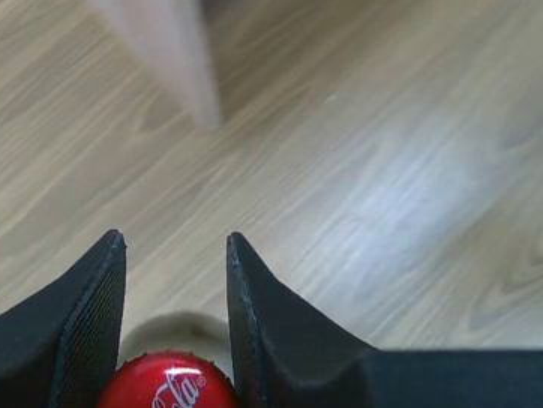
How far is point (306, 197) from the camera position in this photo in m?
0.455

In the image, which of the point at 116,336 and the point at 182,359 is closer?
the point at 182,359

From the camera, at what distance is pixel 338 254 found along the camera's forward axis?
1.446 ft

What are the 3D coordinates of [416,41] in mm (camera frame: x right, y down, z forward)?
(119, -136, 498)

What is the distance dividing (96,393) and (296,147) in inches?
14.96

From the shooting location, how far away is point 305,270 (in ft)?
1.434

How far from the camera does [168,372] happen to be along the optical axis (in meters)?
0.096

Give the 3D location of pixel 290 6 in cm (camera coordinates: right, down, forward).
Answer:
(1.6, -17.3, 51.3)

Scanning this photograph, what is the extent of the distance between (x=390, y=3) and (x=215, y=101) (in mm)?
188

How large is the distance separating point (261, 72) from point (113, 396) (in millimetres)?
421

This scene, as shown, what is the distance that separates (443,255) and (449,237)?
0.014m

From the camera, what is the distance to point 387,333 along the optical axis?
42.2cm

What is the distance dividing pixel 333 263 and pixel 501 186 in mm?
137

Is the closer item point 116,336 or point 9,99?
point 116,336

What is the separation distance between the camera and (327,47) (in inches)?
19.61

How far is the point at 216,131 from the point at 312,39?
0.116 metres

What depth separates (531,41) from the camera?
0.494 meters

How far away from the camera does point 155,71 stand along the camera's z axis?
0.488 m

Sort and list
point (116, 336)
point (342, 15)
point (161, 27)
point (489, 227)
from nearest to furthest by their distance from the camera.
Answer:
point (116, 336) → point (161, 27) → point (489, 227) → point (342, 15)

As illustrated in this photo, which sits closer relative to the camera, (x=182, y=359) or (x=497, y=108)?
(x=182, y=359)

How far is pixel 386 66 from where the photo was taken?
49.0 cm

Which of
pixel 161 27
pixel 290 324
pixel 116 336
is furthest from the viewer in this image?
pixel 161 27

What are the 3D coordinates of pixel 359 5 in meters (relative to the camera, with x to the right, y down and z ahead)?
(0.075, -0.172, 0.511)
